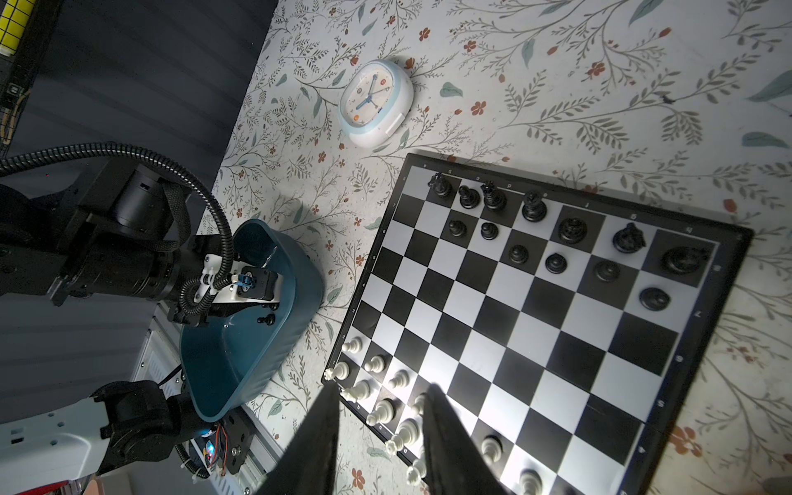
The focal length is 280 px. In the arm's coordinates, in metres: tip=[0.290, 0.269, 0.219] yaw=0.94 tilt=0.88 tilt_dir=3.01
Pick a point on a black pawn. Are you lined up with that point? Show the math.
Black pawn: at (656, 300)
Going straight down, the gripper lands at: (486, 351)
Gap right in the picture: about 0.119 m
Gap up in the picture: about 0.036 m
Picture right, in the arm's axes = (cos(yaw), sin(yaw)) = (cos(0.94), sin(0.94)) = (0.590, 0.808)
Picture up, in the arm's axes = (-sin(yaw), cos(yaw)) = (-0.808, 0.590)
Move = gap right * picture right + gap up * picture up = 0.119 * (0.590, 0.808) + 0.036 * (-0.808, 0.590) = (0.041, 0.117) m
Target = tip + move = (0.290, 0.269) + (0.041, 0.117) = (0.331, 0.386) m
Length of the move = sqrt(0.041^2 + 0.117^2) = 0.124 m
Lined up (within 0.02 m)? 0.124 >= 0.02, so no
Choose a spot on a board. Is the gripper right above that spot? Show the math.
Board: at (562, 370)
Going straight down, the gripper lands at: (486, 351)
Gap right in the picture: about 0.058 m
Gap up in the picture: about -0.011 m
Picture right, in the arm's axes = (cos(yaw), sin(yaw)) = (cos(0.94), sin(0.94)) = (0.590, 0.808)
Picture up, in the arm's axes = (-sin(yaw), cos(yaw)) = (-0.808, 0.590)
Move = gap right * picture right + gap up * picture up = 0.058 * (0.590, 0.808) + (-0.011) * (-0.808, 0.590) = (0.043, 0.040) m
Target = tip + move = (0.290, 0.269) + (0.043, 0.040) = (0.333, 0.309) m
Length of the move = sqrt(0.043^2 + 0.040^2) = 0.059 m
Lined up (within 0.02 m)? 0.059 >= 0.02, so no
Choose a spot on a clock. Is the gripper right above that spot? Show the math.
Clock: at (375, 104)
Going straight down, the gripper lands at: (486, 351)
Gap right in the picture: about -0.103 m
Gap up in the picture: about 0.280 m
Picture right, in the arm's axes = (cos(yaw), sin(yaw)) = (cos(0.94), sin(0.94)) = (0.590, 0.808)
Picture up, in the arm's axes = (-sin(yaw), cos(yaw)) = (-0.808, 0.590)
Move = gap right * picture right + gap up * picture up = -0.103 * (0.590, 0.808) + 0.280 * (-0.808, 0.590) = (-0.287, 0.082) m
Target = tip + move = (0.290, 0.269) + (-0.287, 0.082) = (0.003, 0.351) m
Length of the move = sqrt((-0.287)^2 + 0.082^2) = 0.298 m
Lined up (within 0.02 m)? 0.298 >= 0.02, so no
